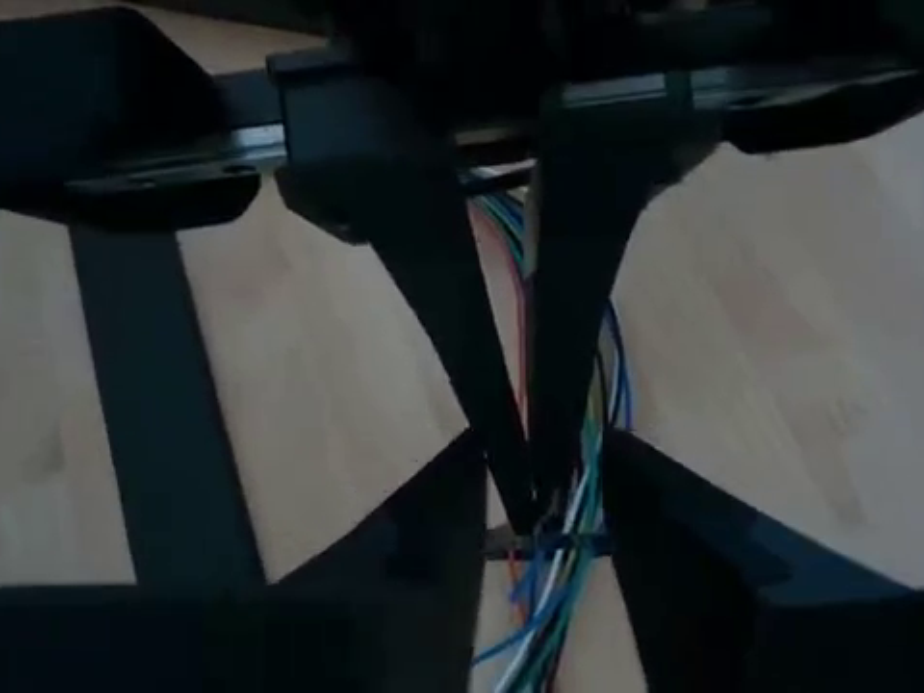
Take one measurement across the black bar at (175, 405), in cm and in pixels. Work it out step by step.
Real size: about 5.5 cm
Endpoints: (107, 423), (214, 396)
Size in pixels = sqrt((214 - 107)^2 + (423 - 396)^2) = 110 px
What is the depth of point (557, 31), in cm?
11.1
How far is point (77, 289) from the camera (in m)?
0.320
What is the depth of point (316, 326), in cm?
29.6
